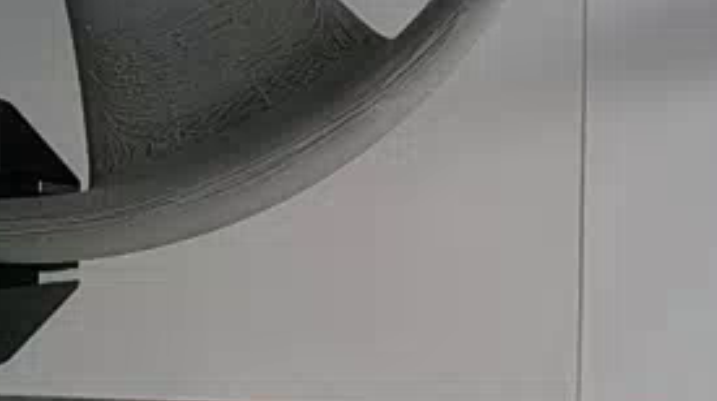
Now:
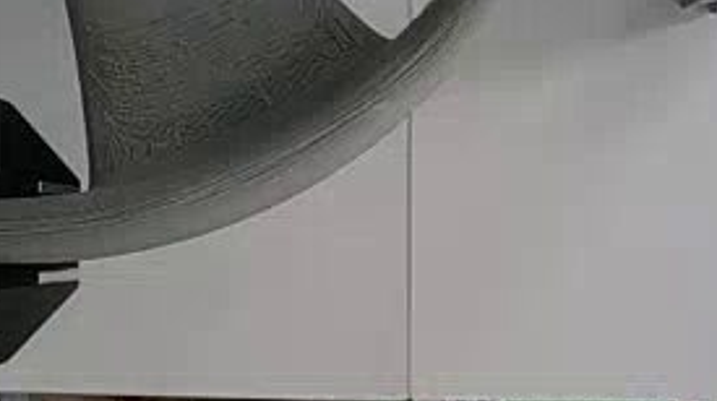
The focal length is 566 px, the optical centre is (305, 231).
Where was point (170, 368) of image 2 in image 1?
[332, 377]
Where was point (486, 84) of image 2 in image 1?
[660, 92]
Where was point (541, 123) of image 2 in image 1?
[716, 130]
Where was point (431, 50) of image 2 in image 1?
moved
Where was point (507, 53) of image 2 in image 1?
[682, 60]
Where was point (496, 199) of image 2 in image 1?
[670, 206]
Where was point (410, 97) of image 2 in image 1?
moved
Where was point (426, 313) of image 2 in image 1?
[596, 321]
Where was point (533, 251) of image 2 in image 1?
[707, 258]
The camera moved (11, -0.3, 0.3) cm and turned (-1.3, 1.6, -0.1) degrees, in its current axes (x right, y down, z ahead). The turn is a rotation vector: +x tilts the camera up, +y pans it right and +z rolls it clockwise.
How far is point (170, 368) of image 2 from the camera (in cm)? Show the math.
Same point in image 1: (332, 377)
Lens distortion: small
With the camera's turn undone = (332, 377) rotated by (1.3, -1.6, 0.1) degrees = (316, 363)
Disparity in x = 316 - 170 = 146 px
Pixels from centre = 316 - 305 = 11 px
Depth = (focal length * move right - pixels from centre * move ahead) / disparity = (566 * 11 - 11 * 0.3) / 146 = (6226 - 3.3) / 146 = 6222.7 / 146 = 42.6 cm
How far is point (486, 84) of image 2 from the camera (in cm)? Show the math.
Same point in image 1: (660, 92)
Lens distortion: small
With the camera's turn undone = (660, 92) rotated by (1.3, -1.6, 0.1) degrees = (641, 81)
Disparity in x = 641 - 486 = 155 px
Pixels from centre = 641 - 305 = 336 px
Depth = (focal length * move right - pixels from centre * move ahead) / disparity = (566 * 11 - 336 * 0.3) / 155 = (6226 - 100.8) / 155 = 6125.2 / 155 = 39.5 cm
